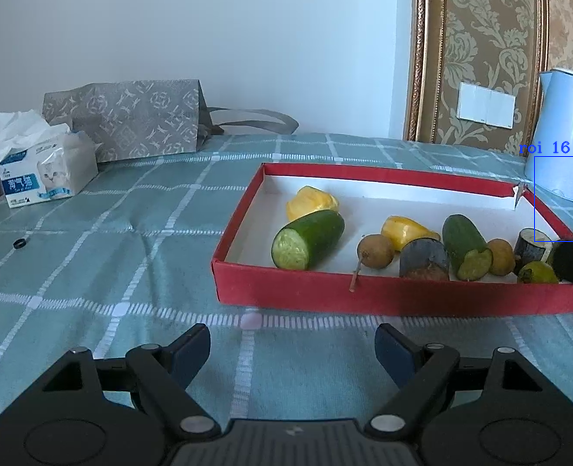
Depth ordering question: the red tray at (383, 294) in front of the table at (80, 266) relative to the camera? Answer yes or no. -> Yes.
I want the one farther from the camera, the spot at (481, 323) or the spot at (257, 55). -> The spot at (257, 55).
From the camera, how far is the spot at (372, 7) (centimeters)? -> 61.2 centimeters.
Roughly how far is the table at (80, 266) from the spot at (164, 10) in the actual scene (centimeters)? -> 68.5 centimeters.
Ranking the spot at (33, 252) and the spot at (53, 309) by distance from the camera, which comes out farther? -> The spot at (33, 252).
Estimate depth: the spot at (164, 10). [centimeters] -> 60.5 centimeters.
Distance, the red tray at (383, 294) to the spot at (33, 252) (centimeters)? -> 32.0 centimeters.
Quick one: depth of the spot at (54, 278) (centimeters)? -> 22.1 centimeters.
